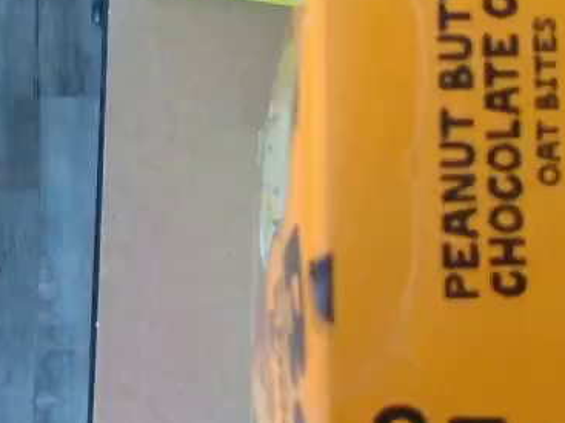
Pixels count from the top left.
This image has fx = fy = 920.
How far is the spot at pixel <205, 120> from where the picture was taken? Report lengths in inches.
10.1 inches

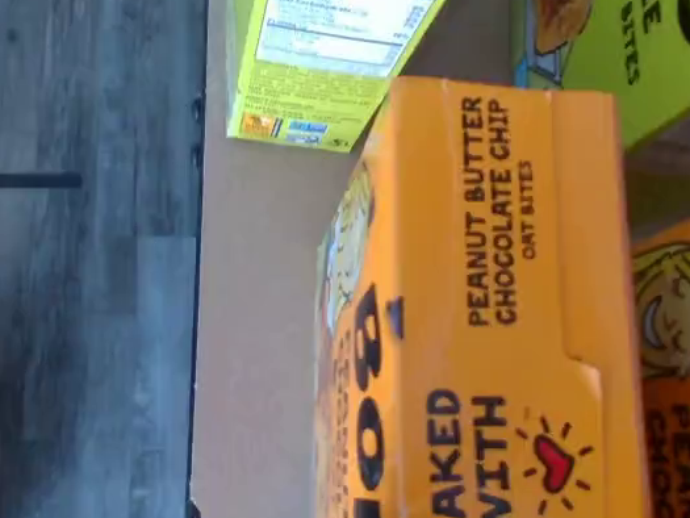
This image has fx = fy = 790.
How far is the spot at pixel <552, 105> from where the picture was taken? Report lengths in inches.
6.4 inches

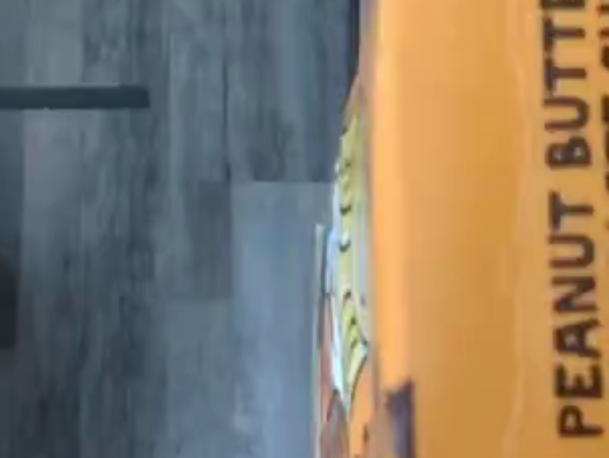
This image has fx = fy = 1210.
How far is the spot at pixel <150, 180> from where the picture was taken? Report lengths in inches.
39.7 inches

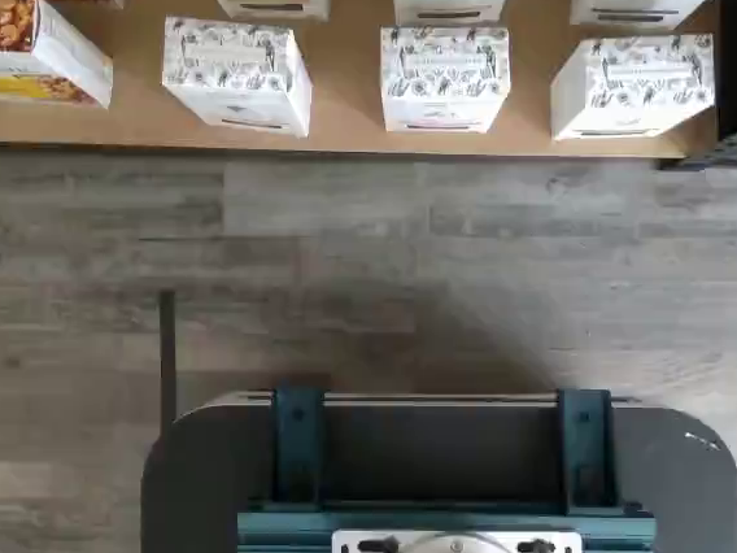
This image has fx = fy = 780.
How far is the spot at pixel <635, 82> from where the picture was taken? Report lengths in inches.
28.5 inches

